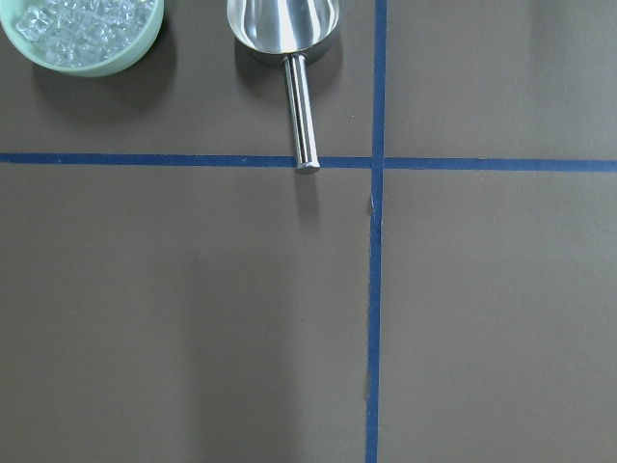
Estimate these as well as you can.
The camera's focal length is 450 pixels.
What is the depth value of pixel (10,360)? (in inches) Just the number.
15.5
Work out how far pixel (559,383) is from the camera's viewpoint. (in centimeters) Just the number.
37.1
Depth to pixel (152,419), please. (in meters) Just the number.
0.385
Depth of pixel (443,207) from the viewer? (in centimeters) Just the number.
38.5
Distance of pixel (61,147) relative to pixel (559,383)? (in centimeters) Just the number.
48.1
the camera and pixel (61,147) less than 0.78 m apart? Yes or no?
yes
